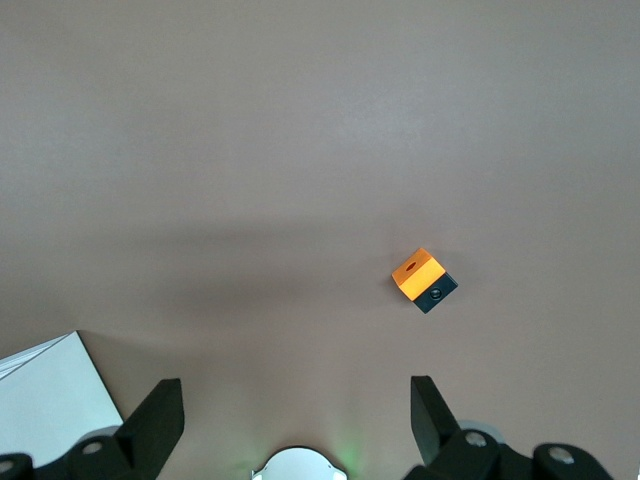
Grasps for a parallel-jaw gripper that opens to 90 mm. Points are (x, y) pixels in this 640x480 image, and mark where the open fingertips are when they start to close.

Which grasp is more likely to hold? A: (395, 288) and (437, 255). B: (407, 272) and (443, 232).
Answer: A

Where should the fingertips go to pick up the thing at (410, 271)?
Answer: [[404, 298], [445, 262]]

